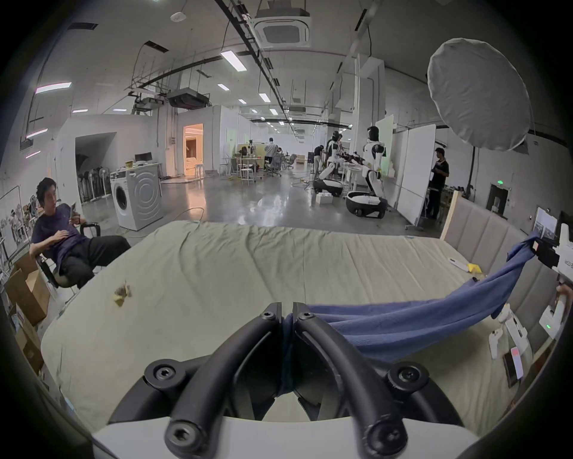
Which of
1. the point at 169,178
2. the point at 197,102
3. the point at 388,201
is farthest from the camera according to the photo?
the point at 169,178

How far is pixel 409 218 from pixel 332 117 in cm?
547.7

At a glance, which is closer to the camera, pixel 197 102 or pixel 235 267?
pixel 235 267

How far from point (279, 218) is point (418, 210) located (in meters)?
2.299

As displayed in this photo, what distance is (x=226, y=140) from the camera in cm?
587.2

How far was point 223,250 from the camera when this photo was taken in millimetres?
713

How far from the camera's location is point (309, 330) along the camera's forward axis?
0.249 feet

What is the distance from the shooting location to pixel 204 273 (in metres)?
0.560

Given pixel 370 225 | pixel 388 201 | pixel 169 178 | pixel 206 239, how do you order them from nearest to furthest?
pixel 206 239 < pixel 370 225 < pixel 388 201 < pixel 169 178

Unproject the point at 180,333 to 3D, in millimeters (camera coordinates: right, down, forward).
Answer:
(-272, 265, 329)

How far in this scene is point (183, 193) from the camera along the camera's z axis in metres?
3.817

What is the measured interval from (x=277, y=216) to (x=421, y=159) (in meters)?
2.626

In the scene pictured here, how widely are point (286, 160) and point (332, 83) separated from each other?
150.01 inches

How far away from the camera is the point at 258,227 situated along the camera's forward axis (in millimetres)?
947

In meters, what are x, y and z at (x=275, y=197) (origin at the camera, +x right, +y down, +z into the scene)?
(-0.251, -0.698, 3.567)

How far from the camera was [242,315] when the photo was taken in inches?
16.47

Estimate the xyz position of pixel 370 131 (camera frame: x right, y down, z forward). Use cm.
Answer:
(138.1, -163.1, 229.5)

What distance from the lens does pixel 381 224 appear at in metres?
2.459

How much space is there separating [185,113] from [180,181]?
10.095ft

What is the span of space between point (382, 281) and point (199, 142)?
742.2 centimetres

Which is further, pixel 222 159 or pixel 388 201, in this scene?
pixel 222 159

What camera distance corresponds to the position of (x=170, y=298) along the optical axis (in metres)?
0.429

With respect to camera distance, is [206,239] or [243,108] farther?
[243,108]
